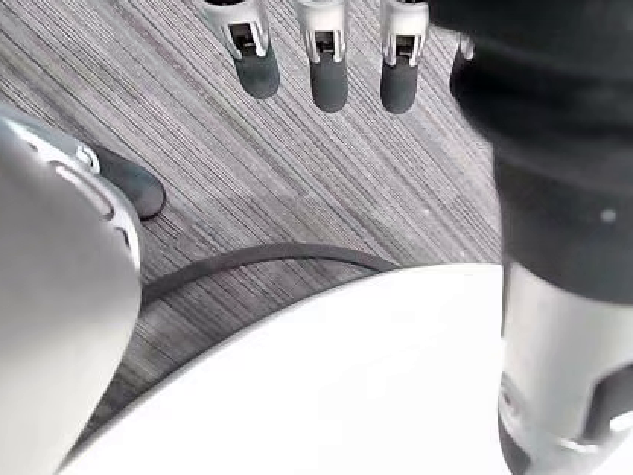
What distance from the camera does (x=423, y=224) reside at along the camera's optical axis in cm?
77.5

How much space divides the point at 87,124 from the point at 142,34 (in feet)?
0.428

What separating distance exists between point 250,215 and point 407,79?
491 mm

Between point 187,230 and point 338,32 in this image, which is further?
point 187,230

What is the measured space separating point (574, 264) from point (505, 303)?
0.020 metres

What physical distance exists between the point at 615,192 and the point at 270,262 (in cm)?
64.9

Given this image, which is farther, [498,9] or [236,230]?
[236,230]

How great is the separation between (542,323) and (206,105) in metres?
0.623

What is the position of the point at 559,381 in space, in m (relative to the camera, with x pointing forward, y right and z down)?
(0.070, 0.039, 0.023)

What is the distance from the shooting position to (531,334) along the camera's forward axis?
7.0cm

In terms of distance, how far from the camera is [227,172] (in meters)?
0.650

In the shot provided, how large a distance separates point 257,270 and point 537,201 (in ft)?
2.088

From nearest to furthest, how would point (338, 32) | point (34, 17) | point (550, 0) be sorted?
point (550, 0), point (338, 32), point (34, 17)

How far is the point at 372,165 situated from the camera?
72.4 cm

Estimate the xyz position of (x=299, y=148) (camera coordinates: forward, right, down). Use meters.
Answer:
(0.680, -0.025, -0.132)

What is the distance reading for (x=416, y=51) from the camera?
0.551 feet

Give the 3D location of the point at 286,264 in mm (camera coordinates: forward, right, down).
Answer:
(695, -42, 39)

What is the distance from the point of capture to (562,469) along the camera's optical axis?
8.4cm

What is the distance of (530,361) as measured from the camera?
0.072 meters

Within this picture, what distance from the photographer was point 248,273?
0.678 m

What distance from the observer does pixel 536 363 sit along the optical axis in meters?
0.072

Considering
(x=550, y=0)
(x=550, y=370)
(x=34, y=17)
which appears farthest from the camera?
(x=34, y=17)
